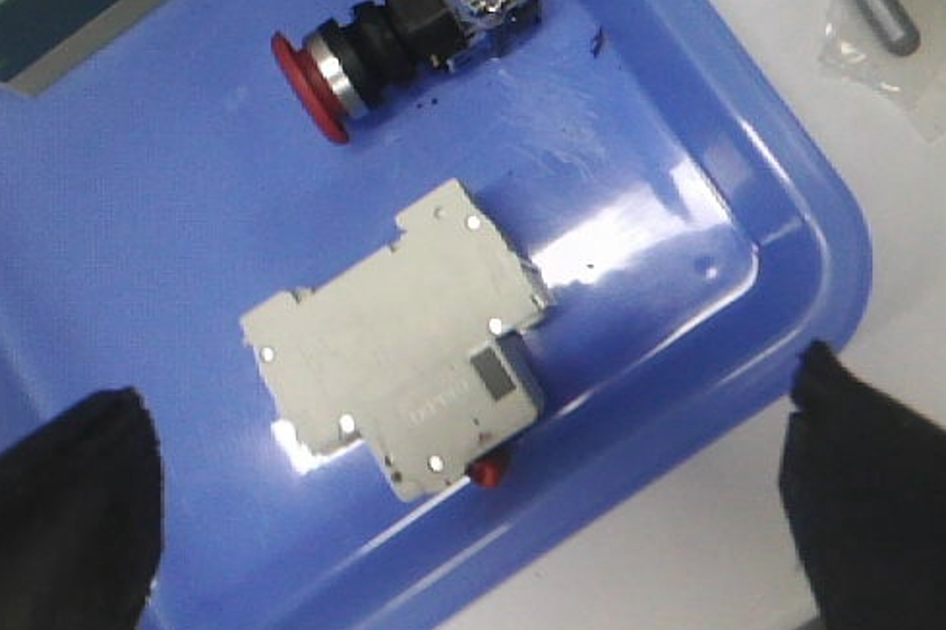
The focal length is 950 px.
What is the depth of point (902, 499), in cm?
8.3
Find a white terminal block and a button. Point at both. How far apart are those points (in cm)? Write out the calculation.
White terminal block: pixel (401, 368), depth: about 25.3 cm
Button: pixel (401, 20), depth: about 27.0 cm
Gap in the image plane: about 9.7 cm
Depth gap = 27.0 - 25.3 = 1.7 cm
Distance = sqrt(gap in the image plane^2 + depth gap^2) = sqrt(9.7^2 + 1.7^2) = 9.8 cm
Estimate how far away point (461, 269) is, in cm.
25.4
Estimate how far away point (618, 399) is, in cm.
27.4
